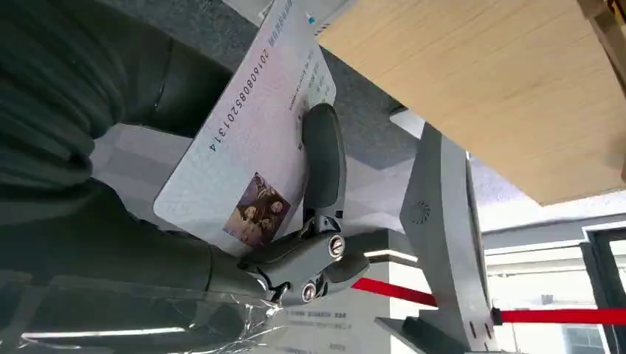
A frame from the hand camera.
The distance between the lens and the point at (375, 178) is 222.6 centimeters.
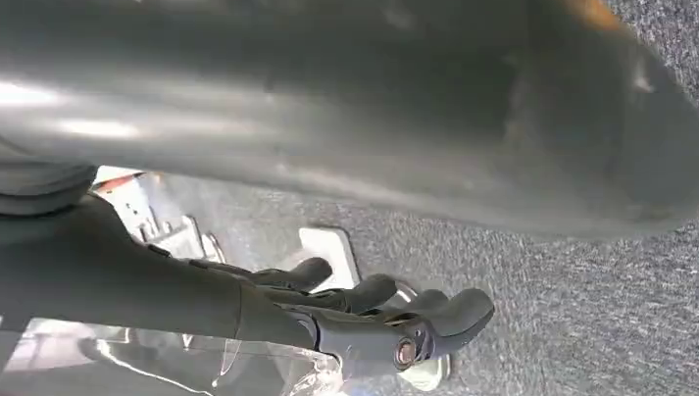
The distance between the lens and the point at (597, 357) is 77.7 centimeters.
